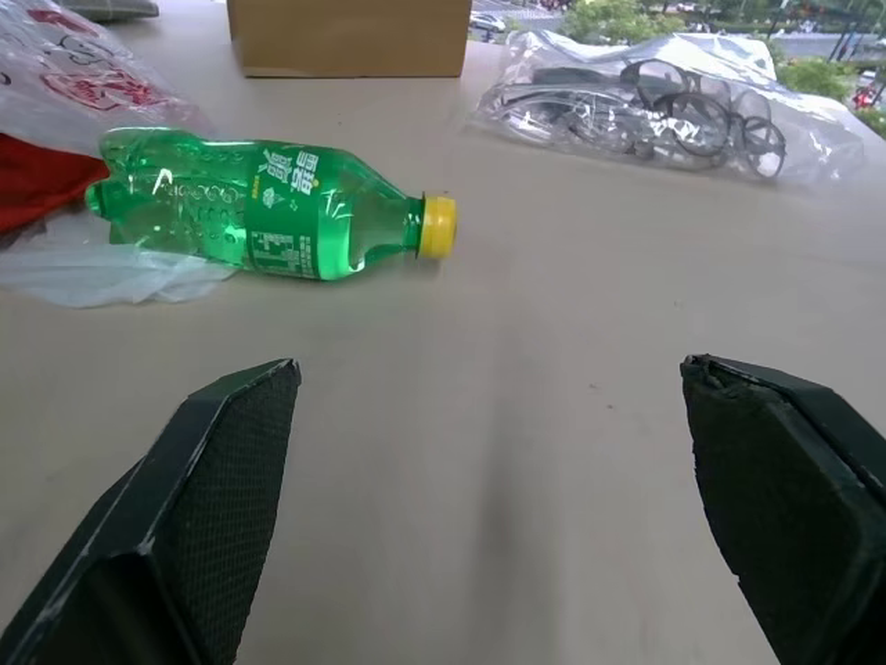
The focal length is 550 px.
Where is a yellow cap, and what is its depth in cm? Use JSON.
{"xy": [438, 227], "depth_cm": 24.7}
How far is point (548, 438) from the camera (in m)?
0.20
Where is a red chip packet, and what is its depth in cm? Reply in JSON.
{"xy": [42, 179], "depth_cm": 25.0}
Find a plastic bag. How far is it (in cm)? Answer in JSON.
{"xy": [694, 103], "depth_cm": 39.0}
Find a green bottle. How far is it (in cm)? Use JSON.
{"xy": [266, 207], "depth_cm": 22.7}
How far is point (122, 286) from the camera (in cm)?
23.2
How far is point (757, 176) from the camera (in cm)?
40.9
